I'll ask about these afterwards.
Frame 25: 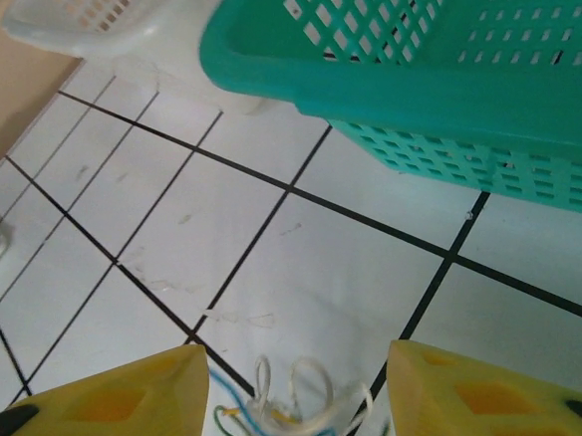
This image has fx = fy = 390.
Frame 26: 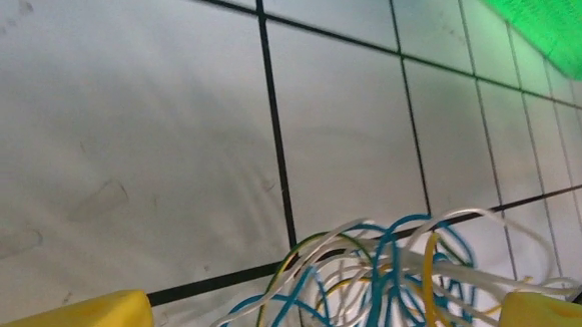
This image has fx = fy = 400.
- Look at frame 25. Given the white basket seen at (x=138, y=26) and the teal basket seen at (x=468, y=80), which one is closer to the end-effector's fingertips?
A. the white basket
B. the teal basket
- B. the teal basket
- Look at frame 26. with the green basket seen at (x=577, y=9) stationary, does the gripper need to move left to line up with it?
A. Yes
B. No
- B. No
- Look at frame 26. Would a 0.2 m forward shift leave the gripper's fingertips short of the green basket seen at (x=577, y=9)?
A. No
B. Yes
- B. Yes
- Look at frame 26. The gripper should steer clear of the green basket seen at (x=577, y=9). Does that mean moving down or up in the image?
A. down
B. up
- A. down
